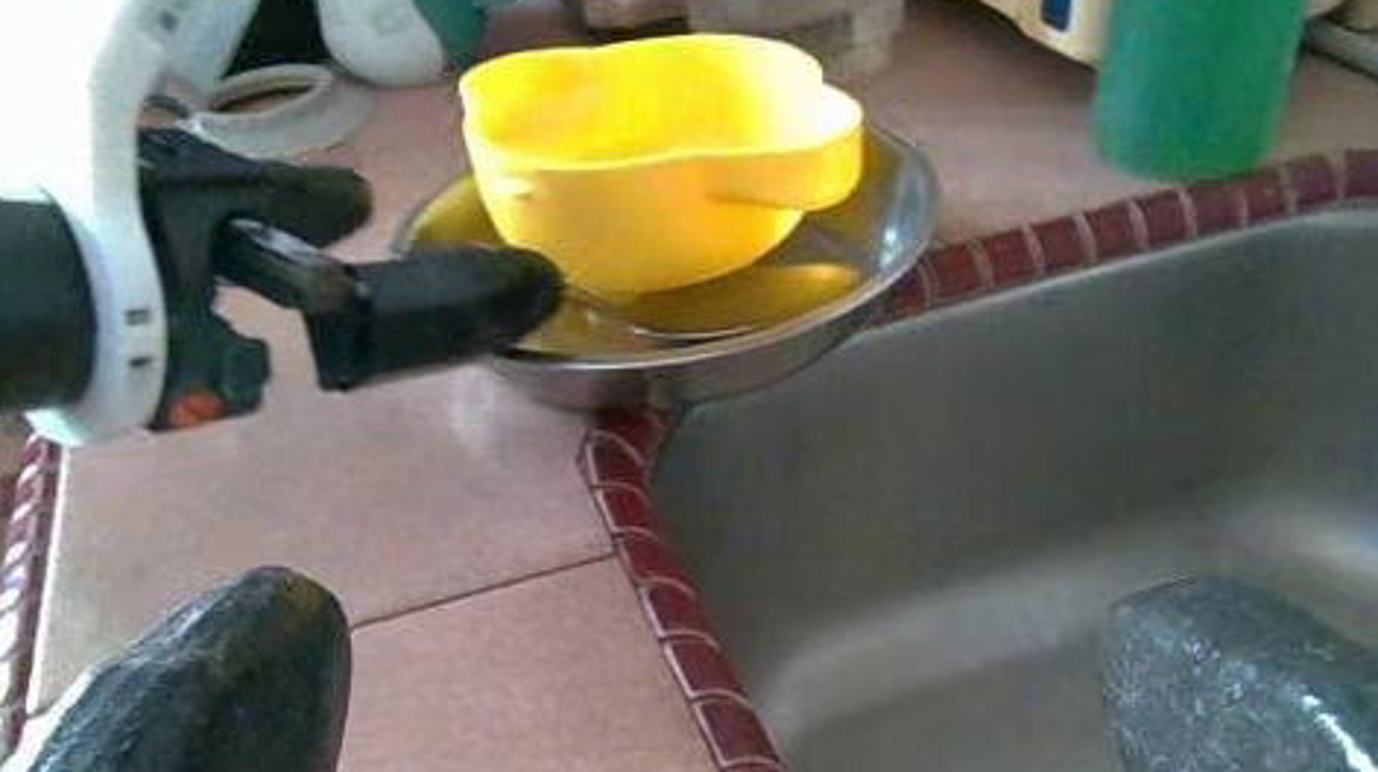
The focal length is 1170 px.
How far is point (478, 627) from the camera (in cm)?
27.4
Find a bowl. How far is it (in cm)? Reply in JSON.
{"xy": [671, 115], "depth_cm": 38.2}
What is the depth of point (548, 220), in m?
0.32
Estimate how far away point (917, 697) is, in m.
0.43
